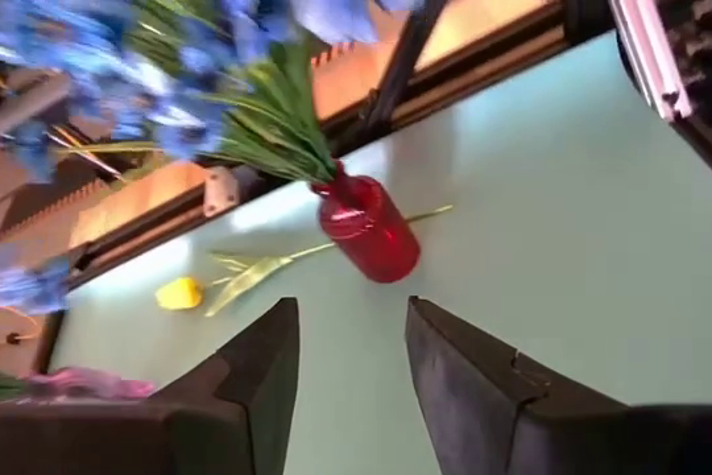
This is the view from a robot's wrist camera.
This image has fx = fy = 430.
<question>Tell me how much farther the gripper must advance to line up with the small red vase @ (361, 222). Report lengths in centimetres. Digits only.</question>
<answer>20.5</answer>
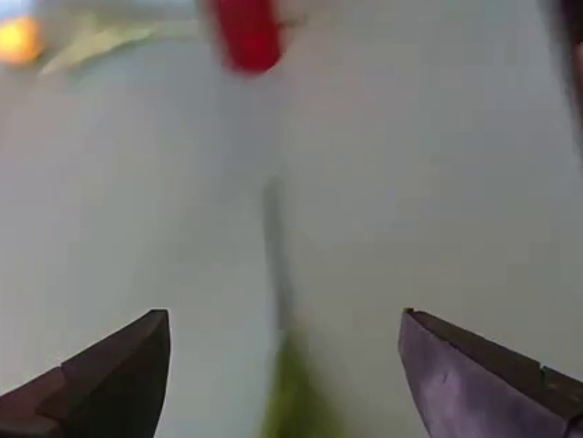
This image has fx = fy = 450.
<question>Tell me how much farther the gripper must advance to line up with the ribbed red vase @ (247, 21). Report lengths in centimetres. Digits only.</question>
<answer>27.9</answer>
